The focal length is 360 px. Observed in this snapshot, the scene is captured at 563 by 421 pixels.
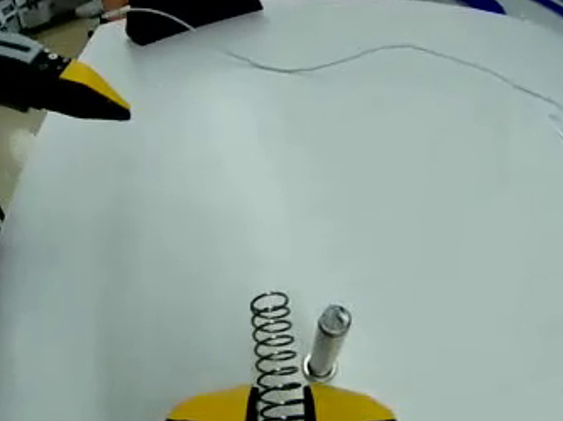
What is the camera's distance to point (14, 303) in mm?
179

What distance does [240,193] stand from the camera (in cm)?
24.4

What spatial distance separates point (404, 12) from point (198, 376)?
0.681 m

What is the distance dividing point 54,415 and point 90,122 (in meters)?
0.273

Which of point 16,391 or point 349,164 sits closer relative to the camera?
point 16,391

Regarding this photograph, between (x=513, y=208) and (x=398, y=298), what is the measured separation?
13.5 cm

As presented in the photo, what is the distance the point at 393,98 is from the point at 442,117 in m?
0.053

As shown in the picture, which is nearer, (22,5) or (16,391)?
(16,391)

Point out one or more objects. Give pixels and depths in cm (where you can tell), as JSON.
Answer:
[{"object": "upright metal pin", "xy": [328, 342], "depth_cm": 12.5}, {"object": "spring", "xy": [274, 355]}]

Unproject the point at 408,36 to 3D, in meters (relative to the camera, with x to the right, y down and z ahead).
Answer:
(0.195, -0.270, 0.480)

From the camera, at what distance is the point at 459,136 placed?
29.8 centimetres

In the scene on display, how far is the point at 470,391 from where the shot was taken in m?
0.150

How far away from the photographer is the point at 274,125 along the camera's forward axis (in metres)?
0.300

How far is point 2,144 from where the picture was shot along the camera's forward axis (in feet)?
5.403

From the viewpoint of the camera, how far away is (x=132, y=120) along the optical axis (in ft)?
1.020

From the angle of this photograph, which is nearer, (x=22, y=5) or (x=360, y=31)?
(x=360, y=31)

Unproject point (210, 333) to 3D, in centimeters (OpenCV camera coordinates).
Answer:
(-3.7, 6.4, 17.5)

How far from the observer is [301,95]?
1.102 feet
